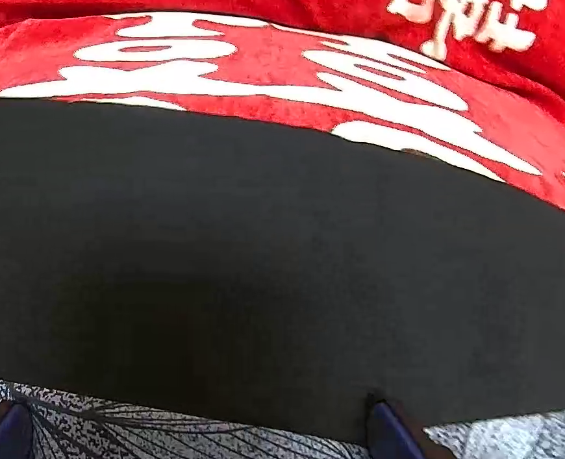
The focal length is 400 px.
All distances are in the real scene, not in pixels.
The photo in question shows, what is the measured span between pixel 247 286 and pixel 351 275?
0.04 m

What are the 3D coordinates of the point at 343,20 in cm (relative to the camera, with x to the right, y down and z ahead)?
(7.4, -22.0, 37.8)

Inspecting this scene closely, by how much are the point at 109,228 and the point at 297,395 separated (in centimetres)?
8.4

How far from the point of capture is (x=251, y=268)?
0.426 feet

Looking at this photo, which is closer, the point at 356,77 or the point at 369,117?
the point at 369,117

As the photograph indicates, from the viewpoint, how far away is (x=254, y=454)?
96 mm

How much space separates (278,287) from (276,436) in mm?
47

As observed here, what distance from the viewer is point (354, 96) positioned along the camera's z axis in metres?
0.27

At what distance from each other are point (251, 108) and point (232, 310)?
153 mm

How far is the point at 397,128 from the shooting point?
24.7cm

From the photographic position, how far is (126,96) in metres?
0.23

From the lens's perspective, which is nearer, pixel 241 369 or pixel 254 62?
pixel 241 369

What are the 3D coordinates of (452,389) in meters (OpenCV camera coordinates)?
(0.060, 0.050, 0.119)

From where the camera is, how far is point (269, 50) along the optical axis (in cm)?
32.0

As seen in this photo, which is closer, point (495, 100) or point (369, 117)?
point (369, 117)

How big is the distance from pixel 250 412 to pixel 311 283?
0.155ft

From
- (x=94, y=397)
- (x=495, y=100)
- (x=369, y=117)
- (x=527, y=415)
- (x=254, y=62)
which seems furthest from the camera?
(x=495, y=100)

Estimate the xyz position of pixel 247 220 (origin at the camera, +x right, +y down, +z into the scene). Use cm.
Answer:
(-1.3, -0.3, 14.2)

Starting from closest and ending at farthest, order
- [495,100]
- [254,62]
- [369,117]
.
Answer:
[369,117]
[254,62]
[495,100]

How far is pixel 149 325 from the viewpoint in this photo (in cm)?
11.1

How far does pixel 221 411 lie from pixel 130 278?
2.01 inches

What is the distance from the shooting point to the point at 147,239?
0.13 metres

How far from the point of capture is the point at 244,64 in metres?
0.29
